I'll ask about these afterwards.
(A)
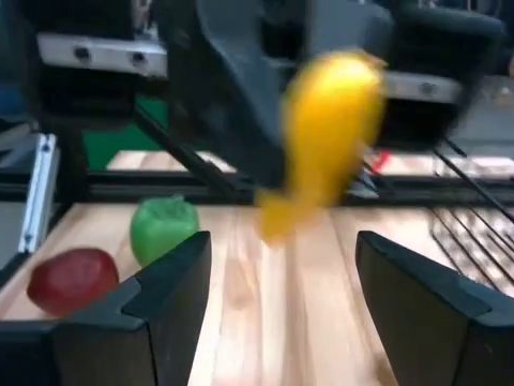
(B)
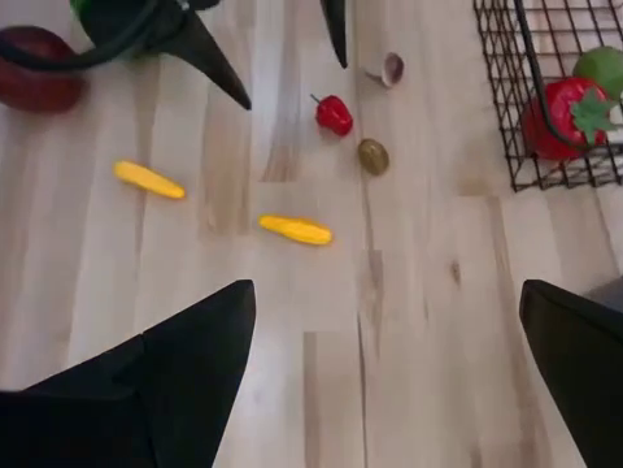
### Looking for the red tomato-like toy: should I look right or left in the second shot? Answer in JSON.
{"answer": "right"}

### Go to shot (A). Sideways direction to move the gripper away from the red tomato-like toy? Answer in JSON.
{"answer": "right"}

